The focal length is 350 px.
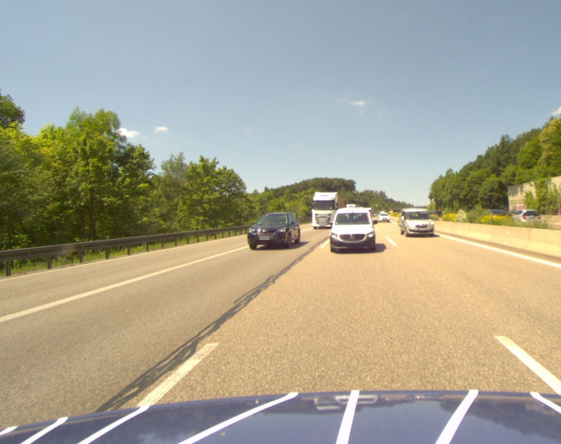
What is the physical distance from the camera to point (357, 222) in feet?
53.7

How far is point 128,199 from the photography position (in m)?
26.1

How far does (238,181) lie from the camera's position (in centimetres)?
4921

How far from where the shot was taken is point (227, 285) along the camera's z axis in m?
9.00

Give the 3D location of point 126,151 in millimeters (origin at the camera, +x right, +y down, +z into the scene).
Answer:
(-11616, -5547, 30890)

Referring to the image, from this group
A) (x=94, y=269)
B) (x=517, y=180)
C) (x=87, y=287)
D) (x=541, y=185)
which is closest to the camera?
(x=87, y=287)

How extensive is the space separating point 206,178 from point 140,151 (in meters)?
9.11

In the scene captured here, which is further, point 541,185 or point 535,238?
point 541,185

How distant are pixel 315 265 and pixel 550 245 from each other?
765cm

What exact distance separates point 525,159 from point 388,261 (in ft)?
180

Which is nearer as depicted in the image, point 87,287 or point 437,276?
point 437,276

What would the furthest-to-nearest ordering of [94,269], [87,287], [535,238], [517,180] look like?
[517,180], [94,269], [535,238], [87,287]

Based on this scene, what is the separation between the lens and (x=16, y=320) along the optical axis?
278 inches

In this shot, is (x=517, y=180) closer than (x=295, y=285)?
No

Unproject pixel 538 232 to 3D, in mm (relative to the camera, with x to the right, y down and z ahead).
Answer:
(9981, 424, 11798)

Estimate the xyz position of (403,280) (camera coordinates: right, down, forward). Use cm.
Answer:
(300, 143, 806)

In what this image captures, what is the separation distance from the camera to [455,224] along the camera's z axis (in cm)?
2103

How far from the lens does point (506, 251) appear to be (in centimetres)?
1229

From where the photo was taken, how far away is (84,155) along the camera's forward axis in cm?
2604

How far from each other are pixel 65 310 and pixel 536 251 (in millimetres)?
12897

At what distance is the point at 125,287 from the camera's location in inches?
376

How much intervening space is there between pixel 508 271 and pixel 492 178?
241 feet

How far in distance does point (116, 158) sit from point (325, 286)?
2750 cm
